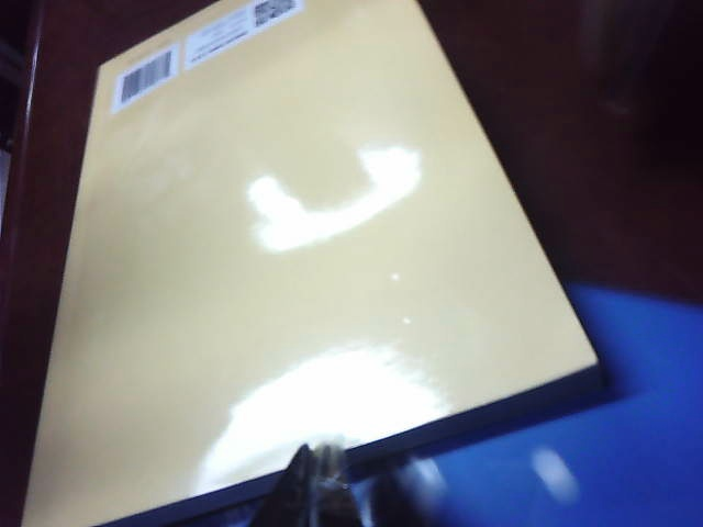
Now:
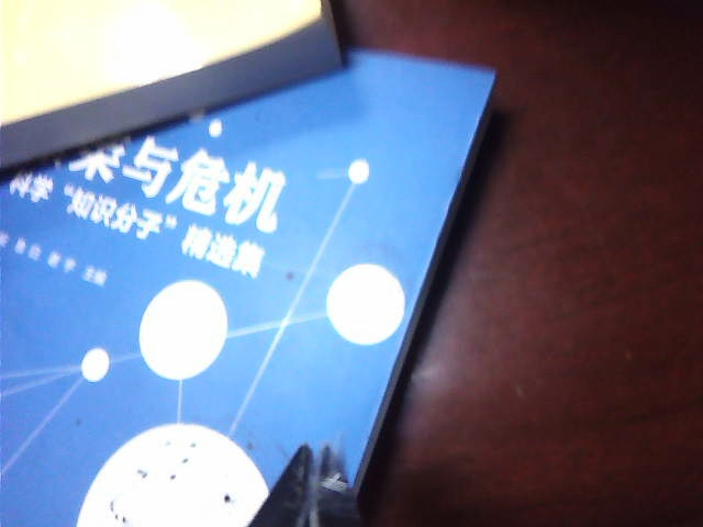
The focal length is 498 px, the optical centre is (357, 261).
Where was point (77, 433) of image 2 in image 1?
out of view
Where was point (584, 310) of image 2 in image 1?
out of view
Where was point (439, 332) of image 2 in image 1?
out of view
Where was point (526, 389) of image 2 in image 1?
out of view
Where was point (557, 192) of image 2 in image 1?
out of view
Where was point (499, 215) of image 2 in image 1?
out of view
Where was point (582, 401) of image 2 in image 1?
out of view
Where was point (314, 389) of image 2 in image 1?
out of view
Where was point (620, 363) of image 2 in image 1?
out of view
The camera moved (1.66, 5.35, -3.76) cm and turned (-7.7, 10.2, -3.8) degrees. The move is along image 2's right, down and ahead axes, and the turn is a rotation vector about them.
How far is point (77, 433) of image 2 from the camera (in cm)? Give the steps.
Same point in image 1: out of view, so can't triangulate
Estimated depth: about 14.9 cm
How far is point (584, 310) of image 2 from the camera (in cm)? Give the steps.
Same point in image 1: out of view, so can't triangulate
Estimated depth: about 13.7 cm
